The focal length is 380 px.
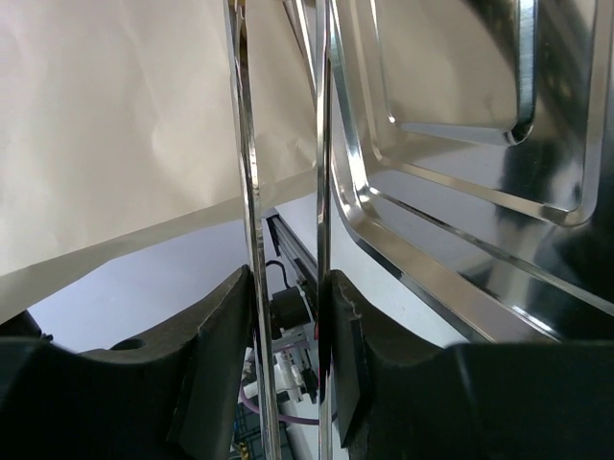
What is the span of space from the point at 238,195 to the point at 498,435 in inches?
9.94

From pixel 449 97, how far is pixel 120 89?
222mm

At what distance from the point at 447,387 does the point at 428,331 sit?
0.211 metres

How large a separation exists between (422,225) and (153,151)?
18.7cm

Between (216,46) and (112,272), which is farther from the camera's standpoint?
(112,272)

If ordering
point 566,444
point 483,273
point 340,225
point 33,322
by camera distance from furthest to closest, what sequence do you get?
point 33,322 → point 340,225 → point 483,273 → point 566,444

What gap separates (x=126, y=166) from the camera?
256 millimetres

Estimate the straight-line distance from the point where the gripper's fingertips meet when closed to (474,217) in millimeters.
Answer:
77

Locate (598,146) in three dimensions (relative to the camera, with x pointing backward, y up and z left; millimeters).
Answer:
(-94, 23, -74)

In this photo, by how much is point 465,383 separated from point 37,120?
30.2 centimetres

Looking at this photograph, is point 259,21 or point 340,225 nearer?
point 259,21

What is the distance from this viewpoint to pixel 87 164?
25.1 cm

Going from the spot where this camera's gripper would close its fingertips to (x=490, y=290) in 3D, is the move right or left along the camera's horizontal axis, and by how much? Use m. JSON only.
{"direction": "right", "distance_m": 0.083}

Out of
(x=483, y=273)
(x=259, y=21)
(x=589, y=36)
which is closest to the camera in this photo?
(x=589, y=36)

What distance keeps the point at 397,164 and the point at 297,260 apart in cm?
47.7

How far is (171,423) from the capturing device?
0.062 meters

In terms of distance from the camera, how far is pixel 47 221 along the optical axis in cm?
24.5

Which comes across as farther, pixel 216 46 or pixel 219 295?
pixel 216 46

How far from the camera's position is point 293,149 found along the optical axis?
273mm

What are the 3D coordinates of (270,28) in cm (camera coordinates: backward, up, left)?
(-27.3, 15.2, 2.7)

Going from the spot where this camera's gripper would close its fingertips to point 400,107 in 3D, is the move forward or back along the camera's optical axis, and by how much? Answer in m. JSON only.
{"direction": "forward", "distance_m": 0.029}

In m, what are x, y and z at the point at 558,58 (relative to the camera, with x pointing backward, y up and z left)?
(-0.096, 0.046, -0.065)

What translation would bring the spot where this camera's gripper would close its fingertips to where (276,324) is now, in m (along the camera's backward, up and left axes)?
(-0.416, -0.117, 0.040)

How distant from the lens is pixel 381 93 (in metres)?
0.192

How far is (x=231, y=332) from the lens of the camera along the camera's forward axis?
102mm

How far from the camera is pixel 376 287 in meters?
0.299

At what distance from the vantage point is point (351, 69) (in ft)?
0.703
